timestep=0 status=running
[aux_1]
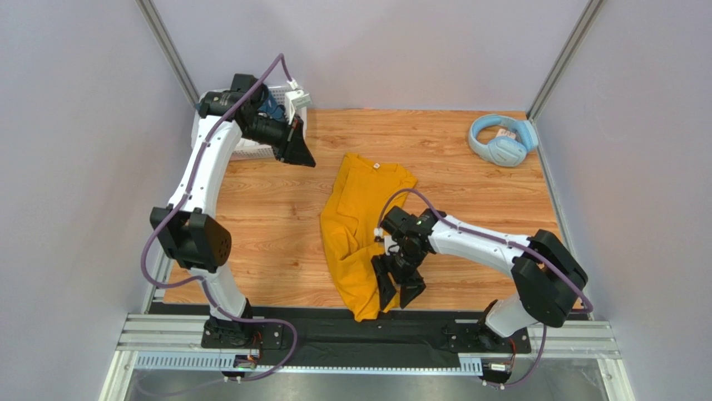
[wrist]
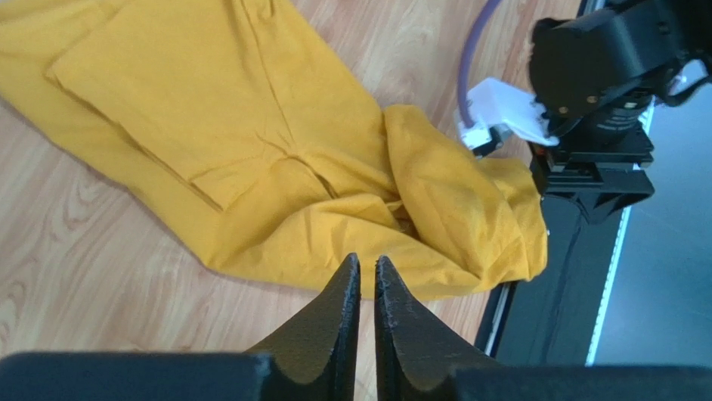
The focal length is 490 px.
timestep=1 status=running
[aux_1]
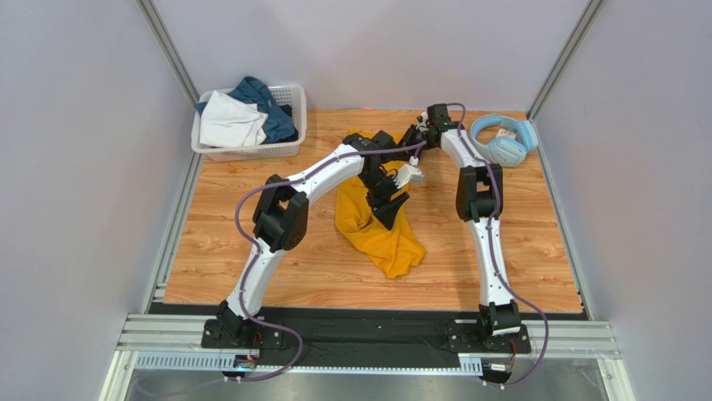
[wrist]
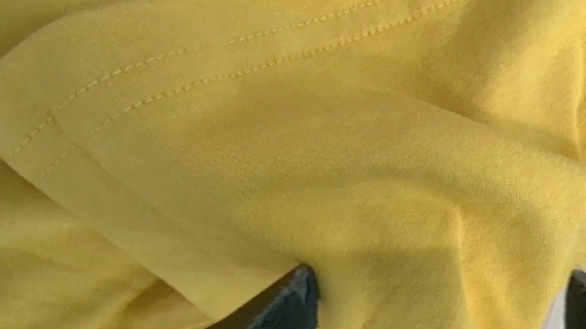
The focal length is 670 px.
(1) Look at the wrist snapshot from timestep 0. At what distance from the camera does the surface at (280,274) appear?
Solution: 0.404 m
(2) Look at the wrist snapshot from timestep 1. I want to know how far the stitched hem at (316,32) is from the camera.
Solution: 0.180 m
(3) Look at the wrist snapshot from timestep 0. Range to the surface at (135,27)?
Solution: 0.412 m
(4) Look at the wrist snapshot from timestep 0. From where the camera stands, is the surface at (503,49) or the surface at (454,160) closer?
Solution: the surface at (454,160)
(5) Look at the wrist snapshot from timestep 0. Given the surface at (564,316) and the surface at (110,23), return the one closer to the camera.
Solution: the surface at (110,23)
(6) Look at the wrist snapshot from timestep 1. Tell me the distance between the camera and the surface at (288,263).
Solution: 0.170 m
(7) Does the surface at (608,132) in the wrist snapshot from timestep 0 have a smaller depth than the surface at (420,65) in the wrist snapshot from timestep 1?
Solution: nope
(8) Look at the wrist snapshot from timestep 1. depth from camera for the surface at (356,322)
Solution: 0.167 m
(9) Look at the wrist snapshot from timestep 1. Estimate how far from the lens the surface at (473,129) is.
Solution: 0.171 m
